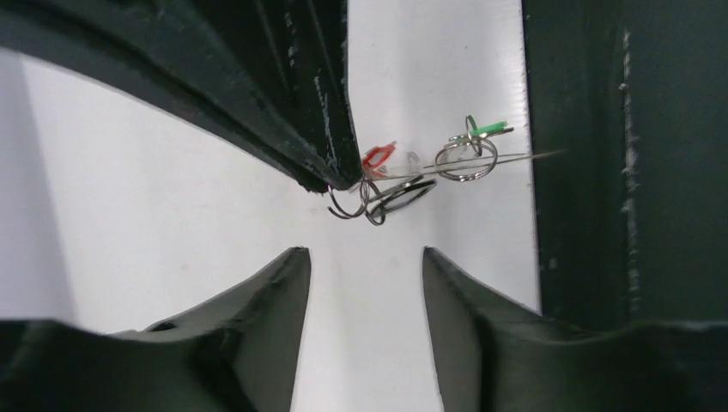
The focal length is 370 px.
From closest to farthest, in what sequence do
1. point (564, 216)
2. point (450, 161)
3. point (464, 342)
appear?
point (464, 342)
point (564, 216)
point (450, 161)

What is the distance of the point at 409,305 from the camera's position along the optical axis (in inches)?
13.63

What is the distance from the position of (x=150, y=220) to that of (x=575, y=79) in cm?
51.0

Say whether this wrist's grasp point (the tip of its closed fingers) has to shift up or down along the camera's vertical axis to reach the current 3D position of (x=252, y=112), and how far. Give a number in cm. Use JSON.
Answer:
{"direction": "up", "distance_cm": 4.0}

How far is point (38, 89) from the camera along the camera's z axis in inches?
22.46

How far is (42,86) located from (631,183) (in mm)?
762

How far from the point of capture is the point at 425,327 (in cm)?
34.3

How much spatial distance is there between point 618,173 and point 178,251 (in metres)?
0.49

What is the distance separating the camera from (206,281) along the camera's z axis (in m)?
0.47

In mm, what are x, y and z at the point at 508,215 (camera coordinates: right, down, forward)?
(110, 6, 294)

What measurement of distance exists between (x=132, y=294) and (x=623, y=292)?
0.61 m

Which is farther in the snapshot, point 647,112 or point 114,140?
point 114,140

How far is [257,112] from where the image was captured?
84mm

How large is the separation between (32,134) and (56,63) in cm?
69.9

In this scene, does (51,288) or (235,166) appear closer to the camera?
(235,166)

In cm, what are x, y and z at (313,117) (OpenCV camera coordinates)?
(-1.6, -2.5, 10.5)

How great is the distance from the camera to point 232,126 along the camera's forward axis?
0.09m

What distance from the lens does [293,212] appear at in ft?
1.27

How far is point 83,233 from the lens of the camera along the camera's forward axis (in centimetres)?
58.0

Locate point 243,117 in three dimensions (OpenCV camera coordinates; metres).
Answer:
(-0.028, -0.020, 0.083)

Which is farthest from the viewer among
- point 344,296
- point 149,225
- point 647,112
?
point 149,225

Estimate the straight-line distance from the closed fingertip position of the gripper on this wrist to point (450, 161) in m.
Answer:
0.18

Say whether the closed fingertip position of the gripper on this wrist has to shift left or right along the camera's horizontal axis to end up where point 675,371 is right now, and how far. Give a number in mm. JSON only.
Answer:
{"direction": "right", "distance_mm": 30}

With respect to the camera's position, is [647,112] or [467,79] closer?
[647,112]

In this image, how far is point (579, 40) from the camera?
25.3 centimetres

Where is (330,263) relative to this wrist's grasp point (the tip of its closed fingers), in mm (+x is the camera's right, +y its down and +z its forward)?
(-37, 37, 228)

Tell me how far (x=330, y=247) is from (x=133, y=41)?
1.051 feet
